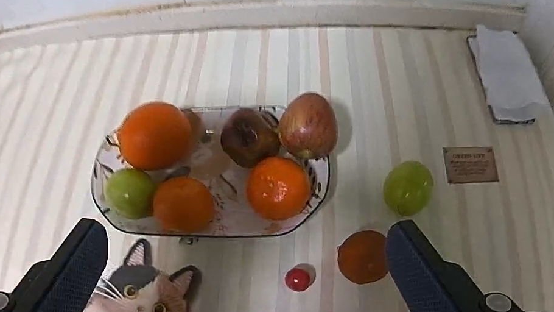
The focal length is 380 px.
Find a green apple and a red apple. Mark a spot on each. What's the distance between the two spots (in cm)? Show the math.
Green apple: pixel (130, 192), depth ~ 37.3 cm
Red apple: pixel (306, 124), depth ~ 35.3 cm
Difference across the image ~ 19.0 cm
Depth difference = 37.3 - 35.3 = 2.0 cm
Distance = sqrt(difference across the image**2 + depth difference**2) = sqrt(19.0**2 + 2.0**2) = 19.1 cm
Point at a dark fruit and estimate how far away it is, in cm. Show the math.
Pixel: (248, 139)
Opposite edges: (235, 110), (260, 161)
Size in the image = sqrt((260 - 235)**2 + (161 - 110)**2) = 57 px
Actual size ~ 5.8 cm
Depth = focal length * actual size / size in the image = 380 * 5.8 / 57 = 38.7 cm
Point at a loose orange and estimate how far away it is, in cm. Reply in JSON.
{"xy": [362, 257], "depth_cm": 31.8}
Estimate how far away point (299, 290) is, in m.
0.343
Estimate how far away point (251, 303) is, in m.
0.348
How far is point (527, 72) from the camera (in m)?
0.415
